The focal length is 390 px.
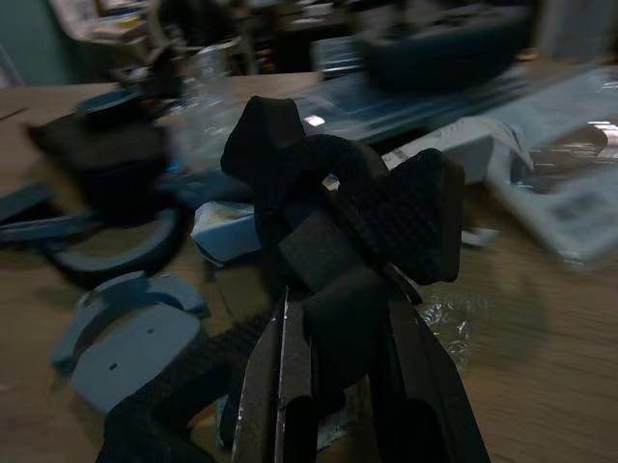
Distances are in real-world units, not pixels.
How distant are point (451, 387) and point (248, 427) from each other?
0.036m

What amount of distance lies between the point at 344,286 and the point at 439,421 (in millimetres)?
34

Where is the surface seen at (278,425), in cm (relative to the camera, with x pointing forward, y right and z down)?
(6.2, -0.5, 3.1)

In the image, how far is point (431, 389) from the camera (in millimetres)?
68

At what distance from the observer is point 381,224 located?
0.094 metres

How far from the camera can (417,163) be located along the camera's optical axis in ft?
0.300

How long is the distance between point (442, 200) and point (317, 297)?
0.035 meters

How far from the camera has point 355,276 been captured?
0.299ft

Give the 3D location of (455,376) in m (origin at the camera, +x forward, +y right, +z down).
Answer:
(0.073, 0.027, 0.028)

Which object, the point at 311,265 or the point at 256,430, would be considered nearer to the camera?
the point at 256,430

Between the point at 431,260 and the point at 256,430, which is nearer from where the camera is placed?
the point at 256,430

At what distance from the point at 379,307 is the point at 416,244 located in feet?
0.057

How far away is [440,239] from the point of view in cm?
8.7

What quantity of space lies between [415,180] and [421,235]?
0.013 meters

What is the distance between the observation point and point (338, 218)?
0.107 metres

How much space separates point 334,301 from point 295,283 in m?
0.015

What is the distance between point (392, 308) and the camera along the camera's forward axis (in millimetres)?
81

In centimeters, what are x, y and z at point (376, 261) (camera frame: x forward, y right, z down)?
(9.6, 1.6, 0.9)

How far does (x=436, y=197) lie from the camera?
3.40 inches

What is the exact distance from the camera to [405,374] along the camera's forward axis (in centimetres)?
7.0
